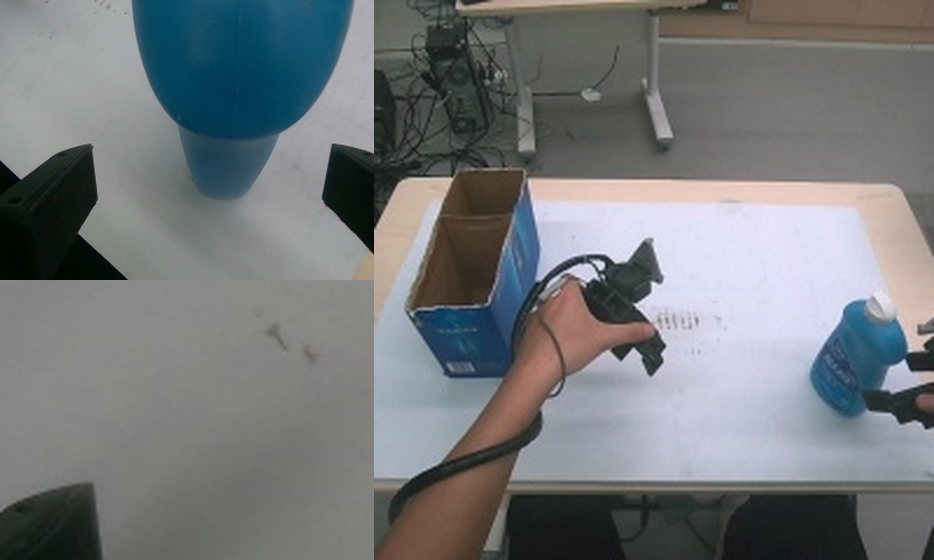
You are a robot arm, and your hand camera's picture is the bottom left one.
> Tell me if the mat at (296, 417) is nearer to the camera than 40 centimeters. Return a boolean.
True
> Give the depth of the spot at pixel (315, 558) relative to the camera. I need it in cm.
19.3 centimeters, roughly.
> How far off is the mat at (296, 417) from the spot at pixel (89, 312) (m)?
Somewhere around 0.066 meters.
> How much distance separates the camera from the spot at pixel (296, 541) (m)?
About 0.192 meters.
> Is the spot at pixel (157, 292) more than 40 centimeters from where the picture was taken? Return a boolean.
False
